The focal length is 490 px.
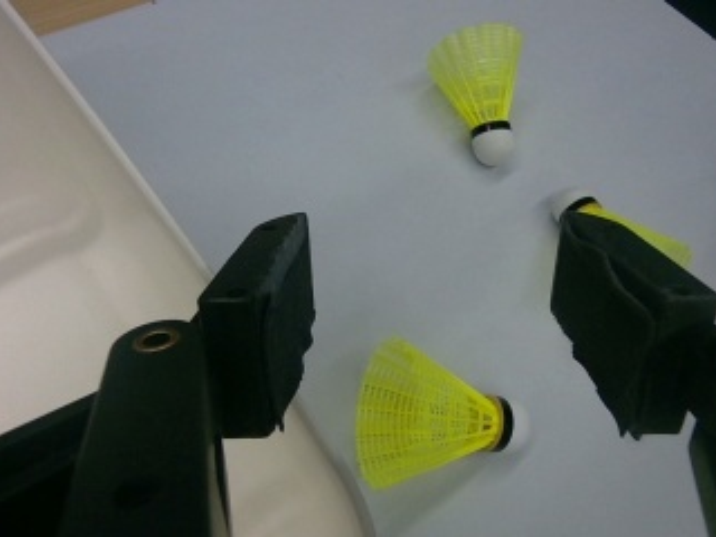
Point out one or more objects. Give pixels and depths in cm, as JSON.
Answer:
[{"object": "white bin", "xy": [27, 224], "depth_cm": 26.0}]

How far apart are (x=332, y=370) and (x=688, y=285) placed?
197 mm

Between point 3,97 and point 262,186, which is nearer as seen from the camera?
point 3,97

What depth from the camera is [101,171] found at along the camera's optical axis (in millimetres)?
275

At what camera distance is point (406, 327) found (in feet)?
0.87

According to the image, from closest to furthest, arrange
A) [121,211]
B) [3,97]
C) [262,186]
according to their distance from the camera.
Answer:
[3,97], [121,211], [262,186]

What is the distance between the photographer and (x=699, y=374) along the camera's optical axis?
72 mm

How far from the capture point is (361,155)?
316 mm

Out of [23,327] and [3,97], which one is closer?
[3,97]

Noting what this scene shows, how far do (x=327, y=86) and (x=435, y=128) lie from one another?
3.18 inches

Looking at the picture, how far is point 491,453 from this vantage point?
0.24m

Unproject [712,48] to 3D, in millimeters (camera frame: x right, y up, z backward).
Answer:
(334, 208, -426)

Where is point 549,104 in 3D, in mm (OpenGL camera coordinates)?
(148, 127, -361)

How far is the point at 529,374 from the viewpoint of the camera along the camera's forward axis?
261 millimetres

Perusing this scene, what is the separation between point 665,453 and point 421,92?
0.28m

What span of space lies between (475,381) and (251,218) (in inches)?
6.16

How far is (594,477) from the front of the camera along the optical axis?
23.9 cm

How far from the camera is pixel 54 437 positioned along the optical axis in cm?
7.0
